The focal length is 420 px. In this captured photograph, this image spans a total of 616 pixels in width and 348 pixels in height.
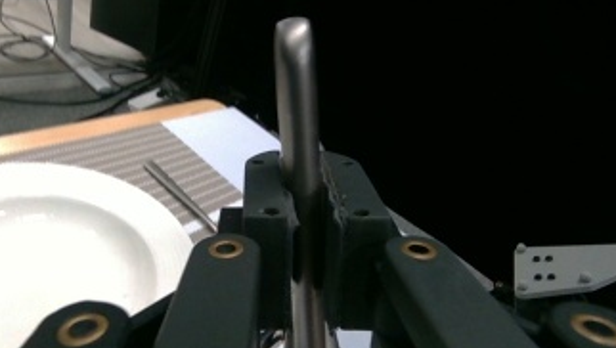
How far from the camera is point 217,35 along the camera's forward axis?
1.512 metres

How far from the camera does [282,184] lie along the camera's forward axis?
0.313 ft

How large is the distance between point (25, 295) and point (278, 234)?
25.5cm

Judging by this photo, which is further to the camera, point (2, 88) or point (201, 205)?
point (2, 88)

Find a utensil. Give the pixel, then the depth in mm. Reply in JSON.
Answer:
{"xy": [297, 88], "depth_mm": 89}

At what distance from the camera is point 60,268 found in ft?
0.901

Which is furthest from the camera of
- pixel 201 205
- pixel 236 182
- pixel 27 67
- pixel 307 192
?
pixel 27 67

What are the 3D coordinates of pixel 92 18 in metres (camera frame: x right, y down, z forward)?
(-1.021, -0.739, 1.911)

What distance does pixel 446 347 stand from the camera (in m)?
0.054

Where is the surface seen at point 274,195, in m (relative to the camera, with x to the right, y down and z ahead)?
(-0.007, 0.005, 0.088)

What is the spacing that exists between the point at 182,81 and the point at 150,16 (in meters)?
0.330

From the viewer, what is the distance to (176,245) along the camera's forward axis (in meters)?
0.300

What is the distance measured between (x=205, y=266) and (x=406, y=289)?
33 mm

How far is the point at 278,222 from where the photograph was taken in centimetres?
8.0

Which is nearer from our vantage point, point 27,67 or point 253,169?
point 253,169

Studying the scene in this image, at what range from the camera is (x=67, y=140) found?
421 millimetres

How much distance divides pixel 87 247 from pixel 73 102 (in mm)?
1515

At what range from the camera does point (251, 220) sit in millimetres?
79
